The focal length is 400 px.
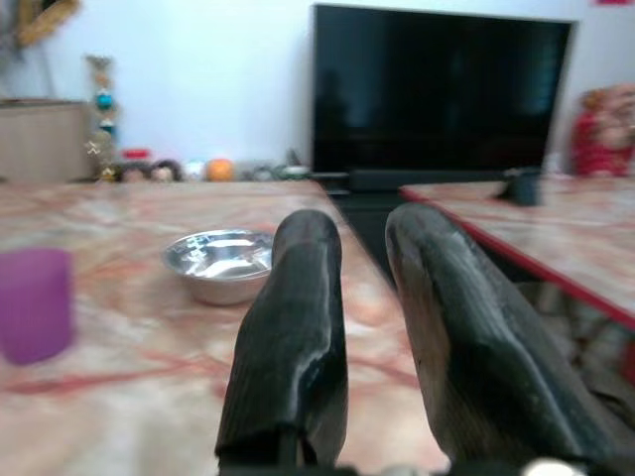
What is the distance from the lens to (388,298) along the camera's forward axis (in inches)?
16.96

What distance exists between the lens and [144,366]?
1.039 ft

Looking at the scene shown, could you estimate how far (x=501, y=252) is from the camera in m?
0.611

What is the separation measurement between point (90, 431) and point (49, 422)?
0.103ft

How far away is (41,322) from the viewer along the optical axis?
31.9 cm

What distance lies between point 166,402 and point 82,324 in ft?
0.486

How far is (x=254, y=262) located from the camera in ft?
1.525

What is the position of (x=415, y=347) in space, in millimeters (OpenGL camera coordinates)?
(21, -24, -86)

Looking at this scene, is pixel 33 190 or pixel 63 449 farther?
pixel 33 190

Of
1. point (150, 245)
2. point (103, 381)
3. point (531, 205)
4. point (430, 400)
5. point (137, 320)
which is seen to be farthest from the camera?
point (531, 205)

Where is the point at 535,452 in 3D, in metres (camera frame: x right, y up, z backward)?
(0.033, -0.033, -0.060)

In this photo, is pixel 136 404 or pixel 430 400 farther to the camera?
pixel 136 404

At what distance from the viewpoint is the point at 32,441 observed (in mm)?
247

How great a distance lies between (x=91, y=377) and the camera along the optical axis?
303 millimetres

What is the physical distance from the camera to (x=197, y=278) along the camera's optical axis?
39.4cm

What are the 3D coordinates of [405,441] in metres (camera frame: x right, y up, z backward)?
(0.056, -0.131, -0.250)

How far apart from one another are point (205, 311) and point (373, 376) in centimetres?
17.9

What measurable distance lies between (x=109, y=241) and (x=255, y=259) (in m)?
0.253

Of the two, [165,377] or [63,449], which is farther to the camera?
[165,377]

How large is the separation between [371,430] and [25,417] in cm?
22.9

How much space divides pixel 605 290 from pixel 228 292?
426mm

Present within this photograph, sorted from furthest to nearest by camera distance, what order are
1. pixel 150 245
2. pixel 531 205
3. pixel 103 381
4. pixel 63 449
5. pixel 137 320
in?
1. pixel 531 205
2. pixel 150 245
3. pixel 137 320
4. pixel 103 381
5. pixel 63 449

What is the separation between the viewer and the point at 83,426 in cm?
25.8
